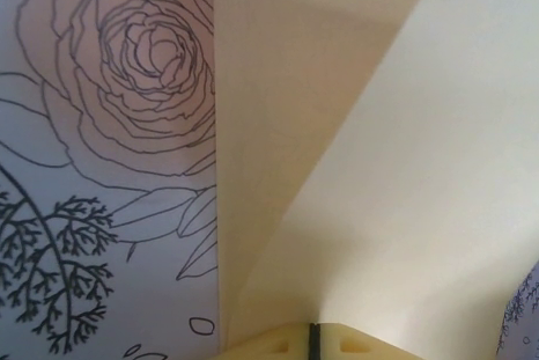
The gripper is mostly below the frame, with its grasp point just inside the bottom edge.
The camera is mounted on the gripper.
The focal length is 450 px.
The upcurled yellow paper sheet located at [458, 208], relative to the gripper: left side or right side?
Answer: right
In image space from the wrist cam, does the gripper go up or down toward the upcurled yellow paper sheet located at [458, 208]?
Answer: up
